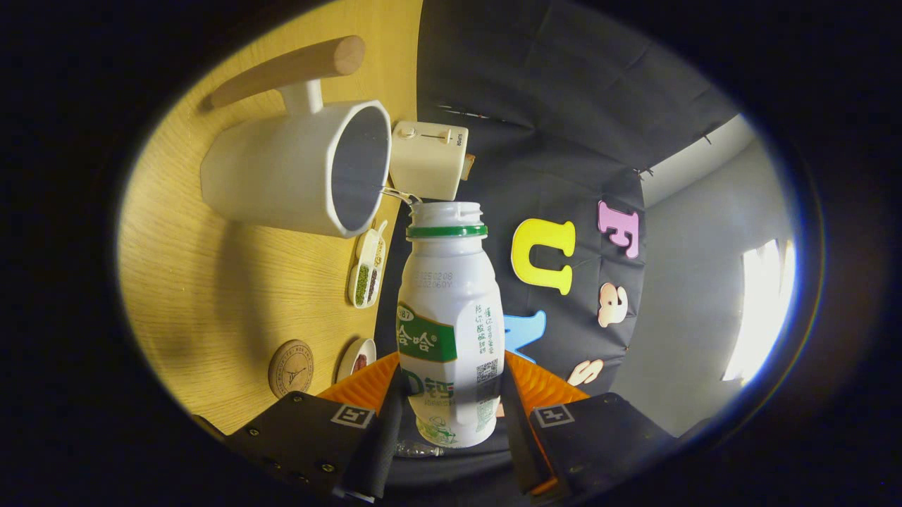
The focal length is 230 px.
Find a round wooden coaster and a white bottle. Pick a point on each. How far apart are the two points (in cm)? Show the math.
Round wooden coaster: at (292, 358), depth: about 20.8 cm
White bottle: at (449, 322), depth: about 9.3 cm
Offset in the image plane: about 22.5 cm
Depth offset = 20.8 - 9.3 = 11.5 cm
Straight-line distance = sqrt(offset in the image plane^2 + depth offset^2) = sqrt(22.5^2 + 11.5^2) = 25.3 cm
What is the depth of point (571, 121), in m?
0.78
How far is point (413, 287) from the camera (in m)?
0.10
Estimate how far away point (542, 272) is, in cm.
88.5
